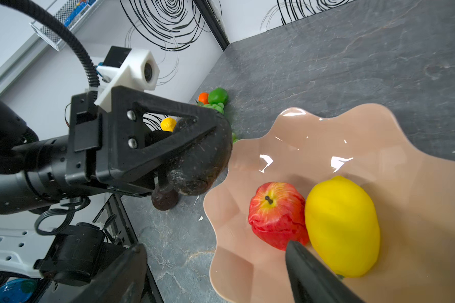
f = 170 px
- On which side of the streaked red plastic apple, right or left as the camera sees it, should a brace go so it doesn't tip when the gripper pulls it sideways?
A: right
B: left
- B
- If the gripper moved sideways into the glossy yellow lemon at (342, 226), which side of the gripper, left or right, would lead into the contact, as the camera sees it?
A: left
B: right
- B
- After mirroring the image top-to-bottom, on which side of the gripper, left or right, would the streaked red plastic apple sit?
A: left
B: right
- B
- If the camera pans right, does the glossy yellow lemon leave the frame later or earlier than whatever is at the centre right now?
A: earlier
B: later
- B
